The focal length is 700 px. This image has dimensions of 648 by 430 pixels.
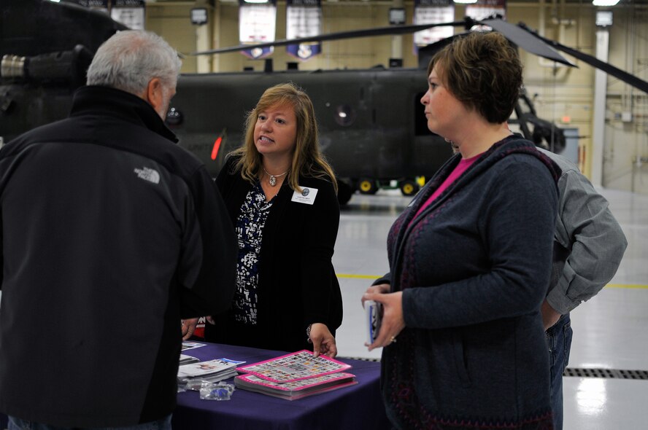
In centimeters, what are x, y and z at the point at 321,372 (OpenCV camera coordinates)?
(-1, 48, 213)

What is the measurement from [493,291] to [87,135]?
96cm

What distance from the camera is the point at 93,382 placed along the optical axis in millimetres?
1495

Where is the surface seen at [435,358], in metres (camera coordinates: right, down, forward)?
(0.26, 0.33, 1.62)

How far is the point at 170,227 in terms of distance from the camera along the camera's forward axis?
1.54 metres

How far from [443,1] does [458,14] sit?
338 centimetres

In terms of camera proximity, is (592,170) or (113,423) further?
(592,170)

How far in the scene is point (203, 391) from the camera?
195 centimetres

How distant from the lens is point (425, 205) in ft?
5.73

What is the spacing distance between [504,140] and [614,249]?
24.3 inches

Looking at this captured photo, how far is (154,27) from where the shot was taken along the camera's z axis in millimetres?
22703

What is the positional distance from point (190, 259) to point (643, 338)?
4.45 metres

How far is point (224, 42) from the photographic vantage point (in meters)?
22.5

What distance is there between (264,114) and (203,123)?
10344 mm

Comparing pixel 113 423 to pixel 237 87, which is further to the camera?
pixel 237 87

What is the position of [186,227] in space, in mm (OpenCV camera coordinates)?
(-312, 29, 1582)

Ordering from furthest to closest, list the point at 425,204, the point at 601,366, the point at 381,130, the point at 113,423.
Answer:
1. the point at 381,130
2. the point at 601,366
3. the point at 425,204
4. the point at 113,423

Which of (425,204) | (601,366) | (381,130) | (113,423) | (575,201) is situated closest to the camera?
(113,423)

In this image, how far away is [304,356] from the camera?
2.34 m

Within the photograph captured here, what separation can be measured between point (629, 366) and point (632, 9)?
782 inches

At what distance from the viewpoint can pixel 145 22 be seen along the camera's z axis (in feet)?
67.2

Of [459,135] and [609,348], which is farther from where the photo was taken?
[609,348]

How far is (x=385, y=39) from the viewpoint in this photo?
22453mm
